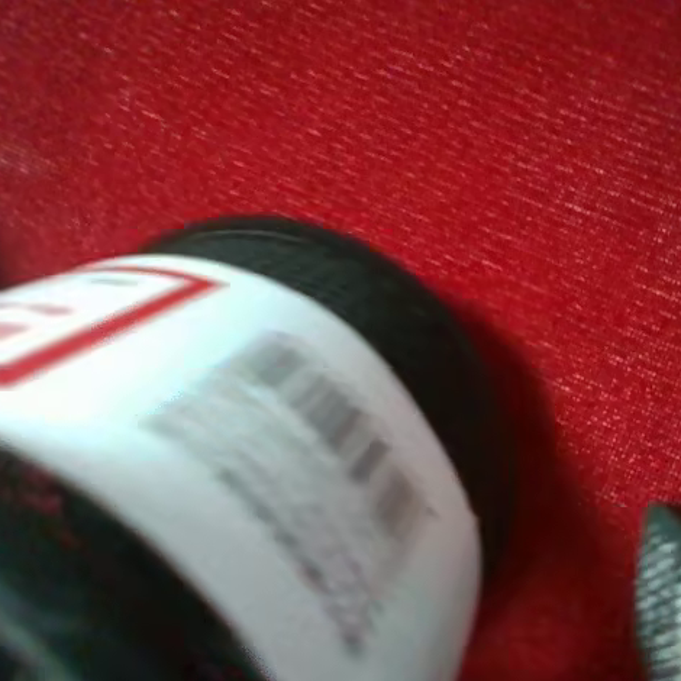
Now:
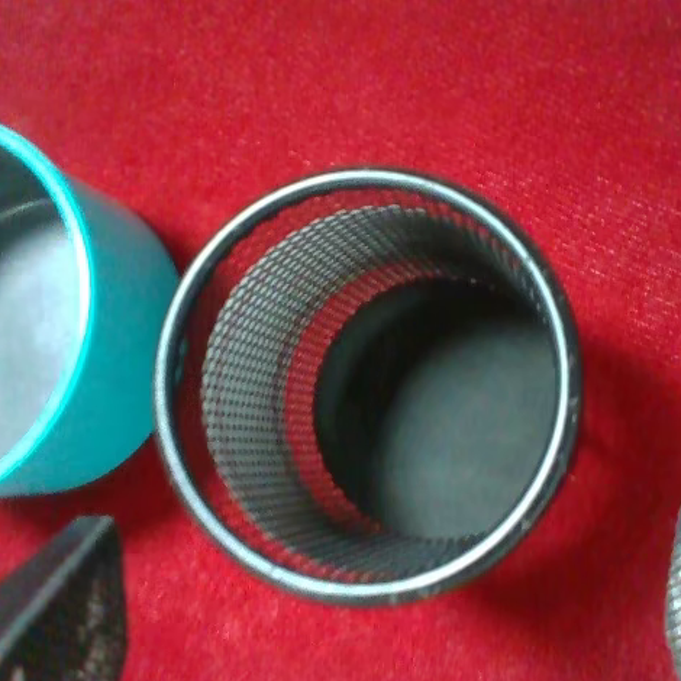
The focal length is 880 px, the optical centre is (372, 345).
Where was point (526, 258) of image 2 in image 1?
moved
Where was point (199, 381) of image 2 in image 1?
out of view
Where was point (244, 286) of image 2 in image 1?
out of view
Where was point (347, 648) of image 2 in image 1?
out of view
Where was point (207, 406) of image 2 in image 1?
out of view
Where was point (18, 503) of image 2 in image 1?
out of view
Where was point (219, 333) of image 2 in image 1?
out of view
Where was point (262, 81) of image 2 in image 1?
out of view
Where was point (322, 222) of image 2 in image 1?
moved
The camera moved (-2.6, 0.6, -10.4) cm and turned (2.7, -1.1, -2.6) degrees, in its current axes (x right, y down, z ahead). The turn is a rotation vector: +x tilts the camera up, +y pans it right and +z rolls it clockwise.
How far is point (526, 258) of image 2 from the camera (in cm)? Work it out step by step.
In image 1: it moved, so can't triangulate
Depth ≈ 16.0 cm
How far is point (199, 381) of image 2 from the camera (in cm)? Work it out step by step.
In image 1: out of view, so can't triangulate
Depth ≈ 19.5 cm
